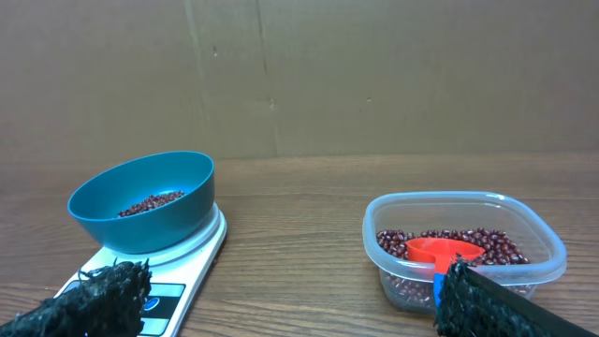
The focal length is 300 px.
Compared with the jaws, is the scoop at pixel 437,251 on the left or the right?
right
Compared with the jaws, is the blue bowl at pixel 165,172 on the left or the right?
left
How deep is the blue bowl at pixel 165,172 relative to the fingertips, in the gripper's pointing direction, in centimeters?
approximately 33.0 centimeters
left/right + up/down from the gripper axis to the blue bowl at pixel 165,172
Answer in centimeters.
left by 19.7 centimeters; down by 12.2 centimeters
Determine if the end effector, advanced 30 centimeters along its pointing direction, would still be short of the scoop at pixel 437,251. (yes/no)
no
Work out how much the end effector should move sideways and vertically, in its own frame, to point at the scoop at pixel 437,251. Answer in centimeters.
right by 12.7 centimeters; down by 11.3 centimeters
